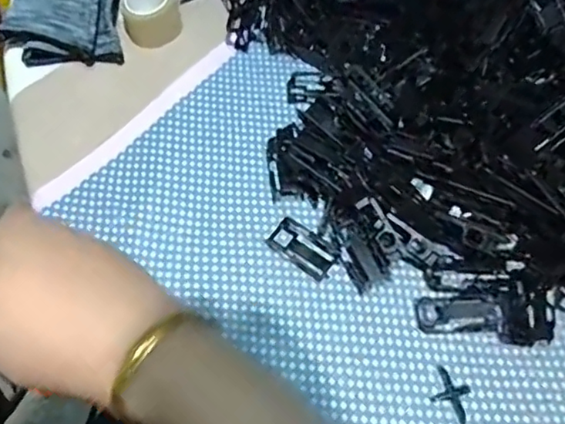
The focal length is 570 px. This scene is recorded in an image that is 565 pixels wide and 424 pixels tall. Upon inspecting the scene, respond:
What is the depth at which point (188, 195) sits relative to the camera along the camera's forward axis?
334mm

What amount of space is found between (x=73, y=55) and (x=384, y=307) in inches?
10.13

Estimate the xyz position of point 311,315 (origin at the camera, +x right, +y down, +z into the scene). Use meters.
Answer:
(0.015, 0.055, 0.301)

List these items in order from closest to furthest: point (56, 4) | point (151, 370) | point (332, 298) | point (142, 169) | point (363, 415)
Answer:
1. point (151, 370)
2. point (363, 415)
3. point (332, 298)
4. point (142, 169)
5. point (56, 4)

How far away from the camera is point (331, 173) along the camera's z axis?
0.33 meters

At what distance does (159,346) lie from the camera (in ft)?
0.76

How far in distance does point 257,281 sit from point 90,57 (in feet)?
0.62

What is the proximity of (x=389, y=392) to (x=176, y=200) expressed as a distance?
0.16m

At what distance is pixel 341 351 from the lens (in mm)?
293

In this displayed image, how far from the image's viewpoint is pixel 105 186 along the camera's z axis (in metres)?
0.34

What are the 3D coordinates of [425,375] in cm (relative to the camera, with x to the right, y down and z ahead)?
(7.2, 8.2, 28.8)

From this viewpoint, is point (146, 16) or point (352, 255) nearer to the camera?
point (352, 255)

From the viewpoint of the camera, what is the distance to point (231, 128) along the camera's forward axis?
1.177 feet

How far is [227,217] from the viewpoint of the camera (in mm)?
329

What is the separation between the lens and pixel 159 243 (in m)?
0.32

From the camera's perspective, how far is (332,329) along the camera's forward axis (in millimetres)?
298

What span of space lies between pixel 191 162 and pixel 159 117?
38 mm

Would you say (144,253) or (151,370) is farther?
(144,253)

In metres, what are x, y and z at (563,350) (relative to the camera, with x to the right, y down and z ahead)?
(0.145, 0.071, 0.297)

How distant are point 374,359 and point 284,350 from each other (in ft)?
0.15

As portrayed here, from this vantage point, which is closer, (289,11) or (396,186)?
(396,186)

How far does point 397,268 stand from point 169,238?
128 mm

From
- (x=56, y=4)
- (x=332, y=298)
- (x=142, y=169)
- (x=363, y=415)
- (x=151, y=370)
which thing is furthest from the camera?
(x=56, y=4)
